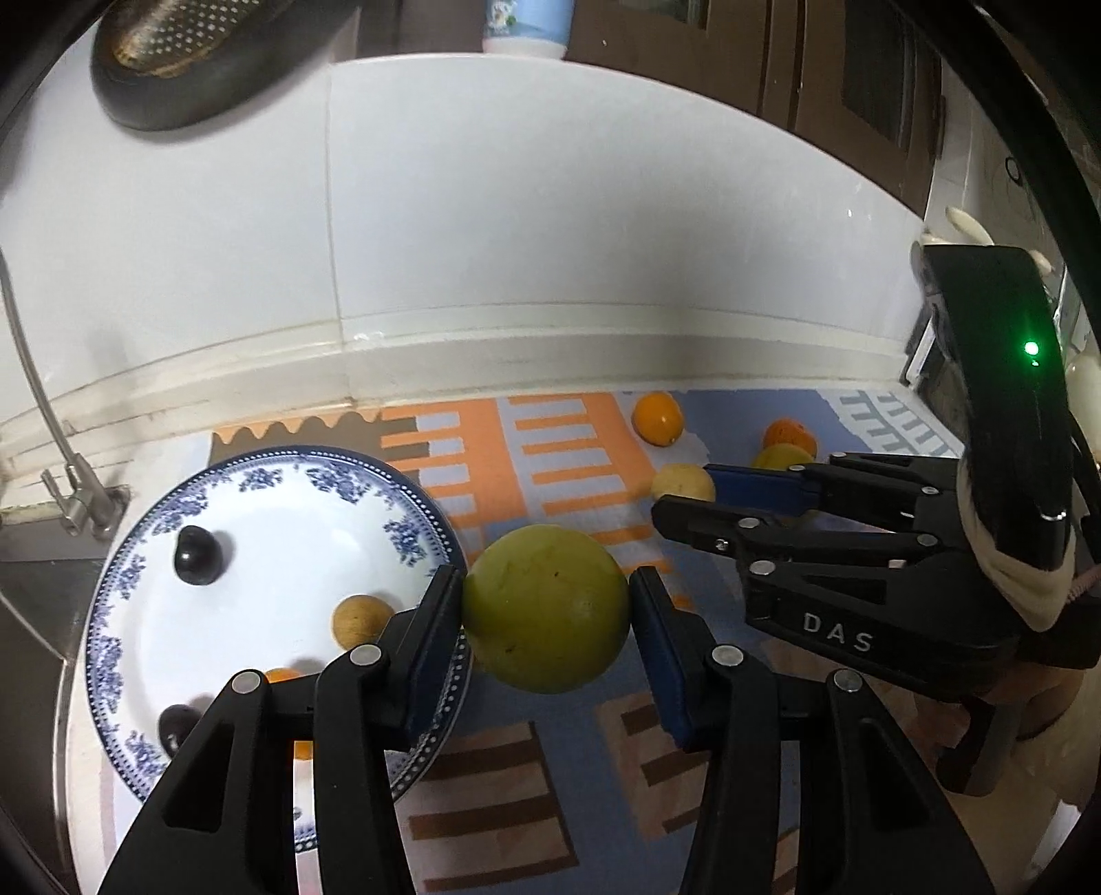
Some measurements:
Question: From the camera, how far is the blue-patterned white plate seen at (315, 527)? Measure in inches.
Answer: 7.7 inches

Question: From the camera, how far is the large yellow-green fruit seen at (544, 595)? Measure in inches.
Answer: 4.0 inches

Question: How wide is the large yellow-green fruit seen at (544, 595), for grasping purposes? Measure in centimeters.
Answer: 4.5 centimeters

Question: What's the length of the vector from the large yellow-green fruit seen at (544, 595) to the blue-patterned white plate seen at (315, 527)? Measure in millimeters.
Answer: 152 millimeters

